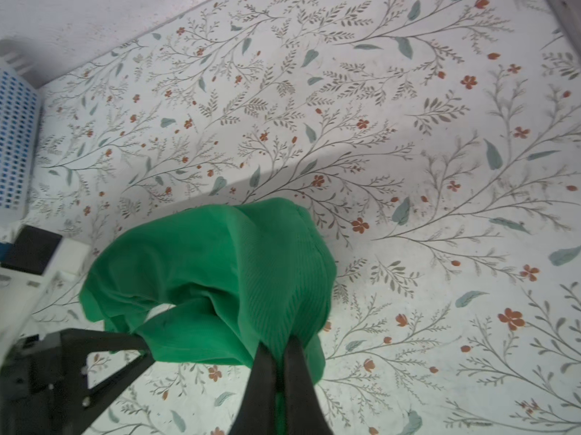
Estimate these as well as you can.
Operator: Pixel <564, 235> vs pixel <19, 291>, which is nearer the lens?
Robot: Pixel <19, 291>.
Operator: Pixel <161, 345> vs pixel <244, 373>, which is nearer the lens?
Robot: Pixel <161, 345>.
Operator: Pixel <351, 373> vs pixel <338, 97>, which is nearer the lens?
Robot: Pixel <351, 373>.
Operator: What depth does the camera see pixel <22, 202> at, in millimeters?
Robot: ~448 millimeters.
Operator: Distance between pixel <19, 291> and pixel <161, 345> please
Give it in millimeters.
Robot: ~114 millimeters.
